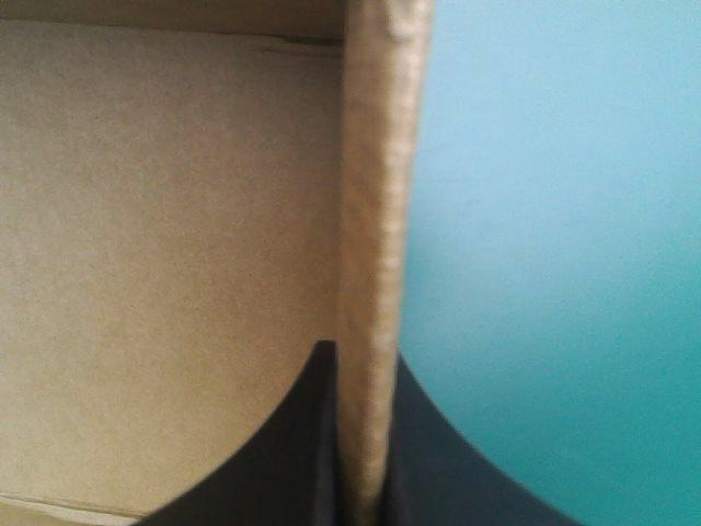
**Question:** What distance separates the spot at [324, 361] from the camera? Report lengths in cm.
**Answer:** 10.6 centimetres.

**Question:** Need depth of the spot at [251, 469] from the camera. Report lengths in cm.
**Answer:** 7.1 centimetres.

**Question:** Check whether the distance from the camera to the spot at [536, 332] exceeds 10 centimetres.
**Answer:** Yes.

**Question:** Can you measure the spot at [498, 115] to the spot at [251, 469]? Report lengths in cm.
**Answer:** 18.5 centimetres.

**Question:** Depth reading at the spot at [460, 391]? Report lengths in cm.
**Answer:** 23.4 centimetres.

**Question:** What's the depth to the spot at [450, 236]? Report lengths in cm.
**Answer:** 22.6 centimetres.

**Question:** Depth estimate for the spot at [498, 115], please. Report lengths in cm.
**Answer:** 22.1 centimetres.

